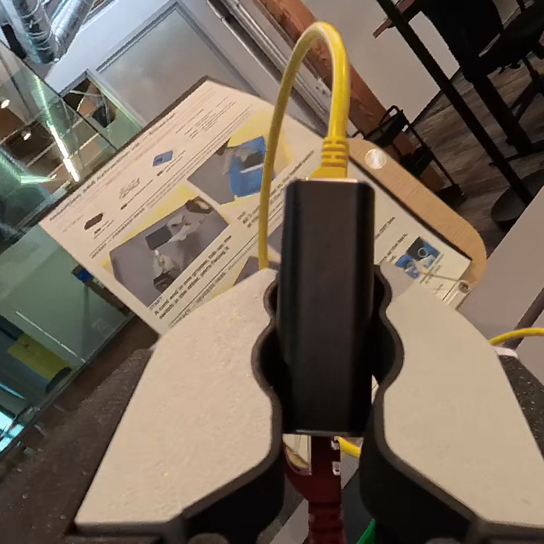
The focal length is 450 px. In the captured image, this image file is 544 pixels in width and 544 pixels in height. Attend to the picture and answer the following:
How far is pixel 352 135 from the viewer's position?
350.0 cm

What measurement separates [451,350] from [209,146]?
0.50m

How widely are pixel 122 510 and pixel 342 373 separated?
49 mm

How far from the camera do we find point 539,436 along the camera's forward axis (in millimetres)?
69

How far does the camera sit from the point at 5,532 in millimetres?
64

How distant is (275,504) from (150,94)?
4.39 metres

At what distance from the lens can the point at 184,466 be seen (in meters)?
0.07

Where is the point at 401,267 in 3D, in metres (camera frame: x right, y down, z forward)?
(0.151, -0.002, 0.494)

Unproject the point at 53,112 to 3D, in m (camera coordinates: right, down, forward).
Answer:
(-1.537, -1.134, 3.662)

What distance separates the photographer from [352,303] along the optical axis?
0.319 ft

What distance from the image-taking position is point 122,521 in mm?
64

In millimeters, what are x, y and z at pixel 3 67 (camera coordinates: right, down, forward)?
(-1504, -1155, 2964)

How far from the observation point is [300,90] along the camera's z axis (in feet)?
15.89

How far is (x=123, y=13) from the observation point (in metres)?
3.97

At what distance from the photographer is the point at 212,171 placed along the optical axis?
53.8 cm
